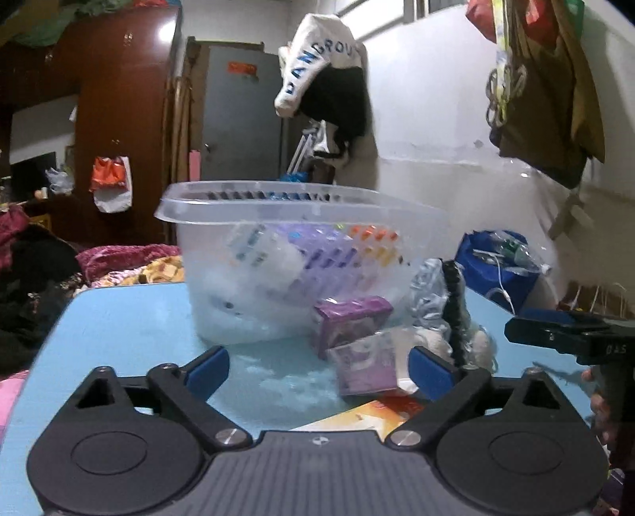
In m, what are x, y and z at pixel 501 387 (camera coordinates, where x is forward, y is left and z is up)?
(0.079, -0.061, -0.034)

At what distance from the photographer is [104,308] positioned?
27.5cm

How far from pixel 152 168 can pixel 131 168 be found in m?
0.169

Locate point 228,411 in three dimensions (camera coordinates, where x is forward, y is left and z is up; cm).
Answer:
(18.4, 6.1, -8.9)

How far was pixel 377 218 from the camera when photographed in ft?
0.776

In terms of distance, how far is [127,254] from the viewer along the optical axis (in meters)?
1.002

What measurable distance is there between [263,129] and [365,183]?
61.65 inches

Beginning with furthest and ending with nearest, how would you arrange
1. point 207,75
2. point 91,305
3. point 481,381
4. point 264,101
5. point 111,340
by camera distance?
1. point 264,101
2. point 207,75
3. point 91,305
4. point 111,340
5. point 481,381

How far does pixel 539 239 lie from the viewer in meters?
0.630

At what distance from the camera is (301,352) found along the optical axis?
0.258m

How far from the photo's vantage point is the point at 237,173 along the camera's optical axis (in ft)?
8.187

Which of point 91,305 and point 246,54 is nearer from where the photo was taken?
point 91,305

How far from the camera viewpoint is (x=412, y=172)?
42.27 inches

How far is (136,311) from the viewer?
0.923 feet

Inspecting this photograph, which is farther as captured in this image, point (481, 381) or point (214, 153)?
point (214, 153)

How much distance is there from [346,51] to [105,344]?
5.263 ft

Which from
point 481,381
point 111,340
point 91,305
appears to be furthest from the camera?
point 91,305

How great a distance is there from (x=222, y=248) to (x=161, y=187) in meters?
2.229

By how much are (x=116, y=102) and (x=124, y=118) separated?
17.2cm

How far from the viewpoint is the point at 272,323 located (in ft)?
0.859

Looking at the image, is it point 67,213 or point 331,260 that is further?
point 67,213

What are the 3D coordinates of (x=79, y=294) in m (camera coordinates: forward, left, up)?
(0.291, 0.307, -0.016)

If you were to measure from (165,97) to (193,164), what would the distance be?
0.714m
